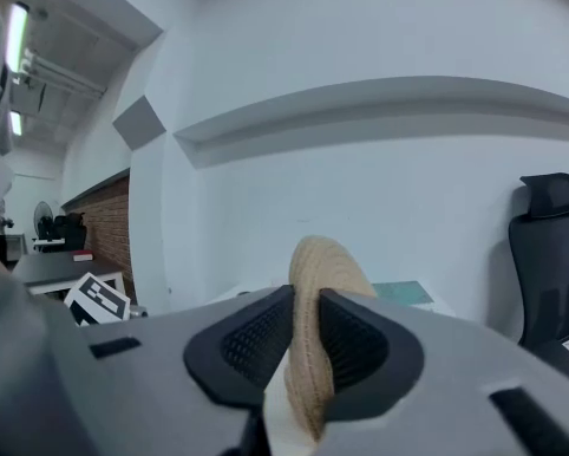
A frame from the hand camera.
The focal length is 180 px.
How much is the distance from the spot at pixel [398, 254] to the spot at pixel [334, 106] (m)?
approx. 0.623 meters

Am I right that the beige slipper is closer to the camera than the spot at pixel [197, 162], or not?
yes

How far is the spot at pixel [358, 114] from me, looking through this camera (m)?
approx. 0.570 meters

